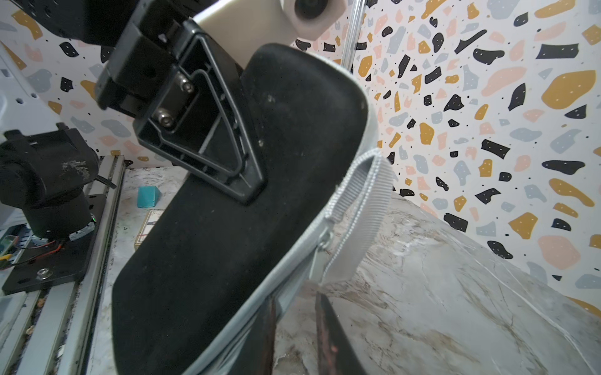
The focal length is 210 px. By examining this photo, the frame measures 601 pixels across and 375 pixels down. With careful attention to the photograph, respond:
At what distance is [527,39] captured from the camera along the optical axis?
42.9cm

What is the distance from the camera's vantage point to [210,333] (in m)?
0.090

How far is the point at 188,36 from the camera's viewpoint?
0.340 ft

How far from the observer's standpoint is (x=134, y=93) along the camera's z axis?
112mm

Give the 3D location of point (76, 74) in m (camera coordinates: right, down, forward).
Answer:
(-0.501, -0.238, 0.480)

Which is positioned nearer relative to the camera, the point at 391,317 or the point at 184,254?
the point at 184,254

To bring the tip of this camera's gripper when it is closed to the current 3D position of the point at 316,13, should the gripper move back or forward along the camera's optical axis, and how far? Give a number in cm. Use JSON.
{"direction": "forward", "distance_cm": 2.9}

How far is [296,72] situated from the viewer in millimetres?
91

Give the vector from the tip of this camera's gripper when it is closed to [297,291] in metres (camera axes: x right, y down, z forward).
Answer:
(0.000, -0.008, -0.003)

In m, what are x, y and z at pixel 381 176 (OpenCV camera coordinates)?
(0.031, -0.003, 0.078)

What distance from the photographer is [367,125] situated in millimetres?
79

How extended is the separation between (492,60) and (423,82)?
151 mm

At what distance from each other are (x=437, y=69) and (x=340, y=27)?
1.197ft

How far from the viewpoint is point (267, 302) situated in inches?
3.42

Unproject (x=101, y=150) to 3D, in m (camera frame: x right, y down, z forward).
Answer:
(-0.521, -0.090, 0.562)

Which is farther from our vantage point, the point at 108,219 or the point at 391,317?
the point at 108,219

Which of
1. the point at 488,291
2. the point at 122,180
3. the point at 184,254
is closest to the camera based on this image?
the point at 184,254

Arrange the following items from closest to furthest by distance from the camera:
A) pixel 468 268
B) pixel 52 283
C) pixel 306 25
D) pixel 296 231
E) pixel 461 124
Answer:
1. pixel 296 231
2. pixel 306 25
3. pixel 52 283
4. pixel 468 268
5. pixel 461 124

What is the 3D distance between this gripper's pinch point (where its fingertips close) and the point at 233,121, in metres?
0.085

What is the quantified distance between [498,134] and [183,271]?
25.89 inches

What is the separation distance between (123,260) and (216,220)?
0.315m

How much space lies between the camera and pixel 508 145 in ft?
1.538

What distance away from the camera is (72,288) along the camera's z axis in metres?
0.265

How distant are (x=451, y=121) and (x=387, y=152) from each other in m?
0.200

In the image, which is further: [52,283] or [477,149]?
[477,149]

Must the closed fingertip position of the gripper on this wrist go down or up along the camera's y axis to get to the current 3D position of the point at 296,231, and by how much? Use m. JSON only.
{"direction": "up", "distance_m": 0.034}
